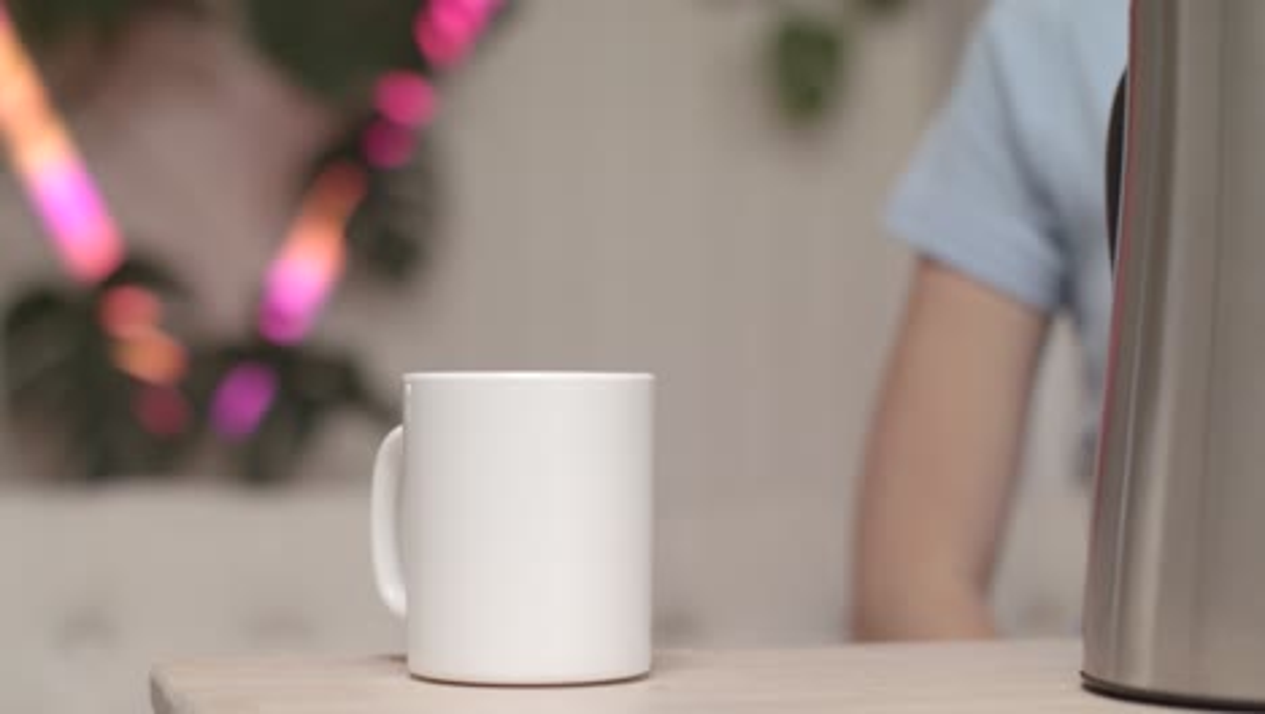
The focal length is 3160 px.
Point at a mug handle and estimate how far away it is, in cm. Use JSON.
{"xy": [387, 523], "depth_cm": 106.6}
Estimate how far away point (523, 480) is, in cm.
99.1
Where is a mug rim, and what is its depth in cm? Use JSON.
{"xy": [525, 377], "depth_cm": 98.8}
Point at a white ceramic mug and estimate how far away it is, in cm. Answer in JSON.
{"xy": [520, 526], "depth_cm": 99.2}
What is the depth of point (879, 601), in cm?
154.2
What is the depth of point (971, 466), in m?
1.56
